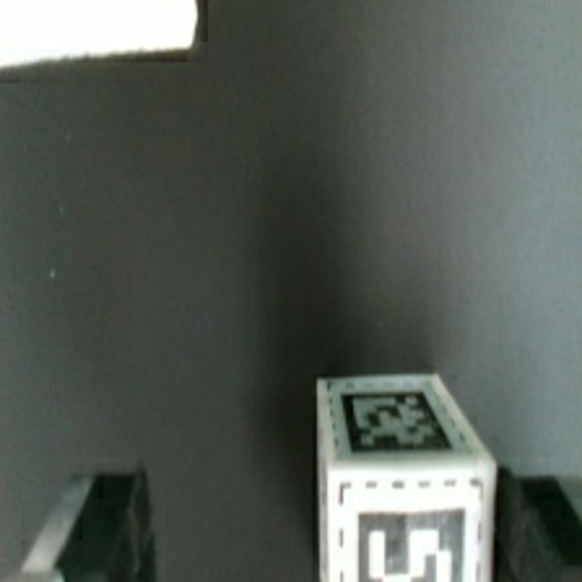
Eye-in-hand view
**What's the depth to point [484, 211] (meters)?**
Roughly 0.100 m.

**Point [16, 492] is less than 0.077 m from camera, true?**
No.

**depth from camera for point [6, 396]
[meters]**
Roughly 0.105 m.

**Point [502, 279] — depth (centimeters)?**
Roughly 10.2 cm.

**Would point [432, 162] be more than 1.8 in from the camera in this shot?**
Yes.

